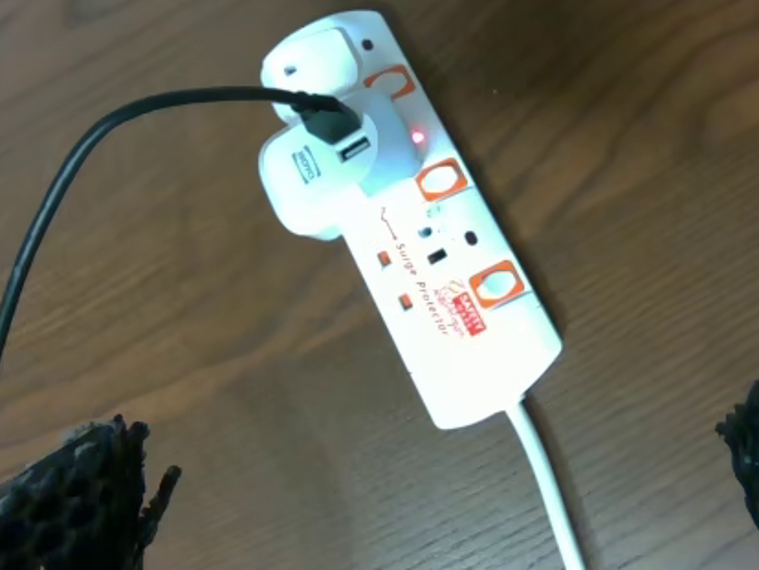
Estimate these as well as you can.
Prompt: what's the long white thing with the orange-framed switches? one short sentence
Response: It's a surge protector power strip.

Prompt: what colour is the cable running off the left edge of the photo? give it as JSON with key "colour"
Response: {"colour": "black"}

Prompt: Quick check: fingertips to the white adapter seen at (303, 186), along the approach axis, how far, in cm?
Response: 16.4

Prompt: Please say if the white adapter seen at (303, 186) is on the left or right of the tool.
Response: left

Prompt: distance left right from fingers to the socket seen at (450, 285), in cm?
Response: 1.4 right

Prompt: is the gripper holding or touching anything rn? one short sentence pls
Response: No, the gripper isn't holding or touching anything.

